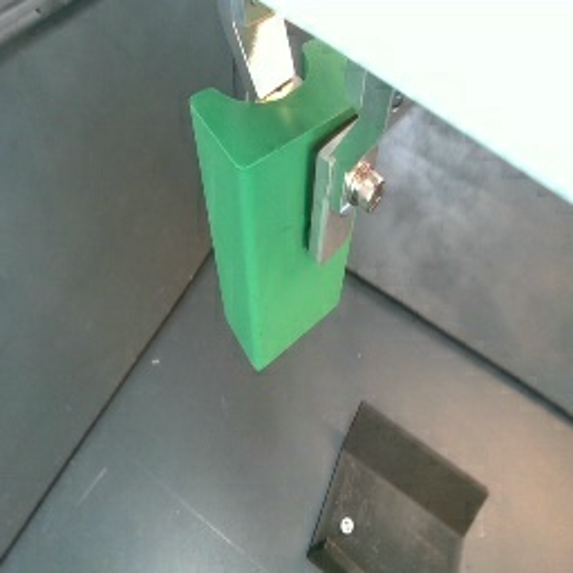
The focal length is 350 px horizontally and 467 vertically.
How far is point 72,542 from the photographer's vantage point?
283 millimetres

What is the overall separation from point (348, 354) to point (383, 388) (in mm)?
45

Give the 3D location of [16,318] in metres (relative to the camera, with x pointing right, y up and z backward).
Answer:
(-0.207, -0.018, -0.273)

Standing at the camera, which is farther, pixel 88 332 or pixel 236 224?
pixel 88 332

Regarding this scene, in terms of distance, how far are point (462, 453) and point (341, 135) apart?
0.32 meters

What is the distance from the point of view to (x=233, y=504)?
1.005ft

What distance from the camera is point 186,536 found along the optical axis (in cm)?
29.3

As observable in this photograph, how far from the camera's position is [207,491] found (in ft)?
1.01

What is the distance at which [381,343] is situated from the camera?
388 millimetres

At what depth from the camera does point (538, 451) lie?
0.35 m

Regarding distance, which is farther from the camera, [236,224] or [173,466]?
[173,466]

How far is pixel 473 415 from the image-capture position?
0.36m

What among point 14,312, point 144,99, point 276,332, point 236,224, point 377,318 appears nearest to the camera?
point 236,224

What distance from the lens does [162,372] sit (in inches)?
13.76

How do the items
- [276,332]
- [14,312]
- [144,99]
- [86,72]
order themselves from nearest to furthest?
1. [276,332]
2. [14,312]
3. [86,72]
4. [144,99]

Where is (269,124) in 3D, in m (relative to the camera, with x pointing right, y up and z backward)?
(-0.003, 0.042, -0.120)

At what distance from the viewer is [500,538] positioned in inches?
12.40

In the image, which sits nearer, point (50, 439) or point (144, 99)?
point (50, 439)

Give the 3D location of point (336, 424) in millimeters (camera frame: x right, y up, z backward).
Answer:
(56, -100, -345)

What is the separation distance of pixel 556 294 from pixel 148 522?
0.42 metres

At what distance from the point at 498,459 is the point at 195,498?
293mm

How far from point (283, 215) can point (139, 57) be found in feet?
0.94

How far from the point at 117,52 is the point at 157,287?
171mm
